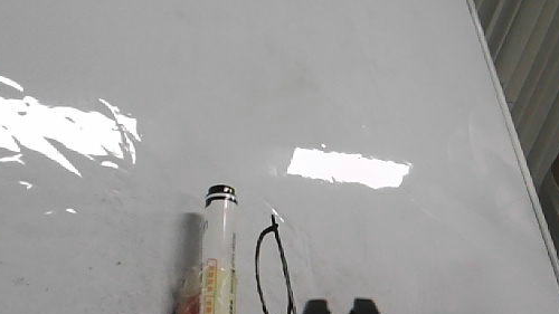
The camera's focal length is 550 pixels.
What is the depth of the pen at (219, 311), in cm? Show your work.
True span ≈ 1.5 cm
Opposite edges: (199, 310), (234, 312)
Apparent span = √((234 - 199)² + (312 - 310)²) = 35 px
Distance = focal length · true span / apparent span = 550 · 1.5 / 35 = 23.6 cm
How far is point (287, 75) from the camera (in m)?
0.367
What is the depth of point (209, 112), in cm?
29.6
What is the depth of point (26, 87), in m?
0.224
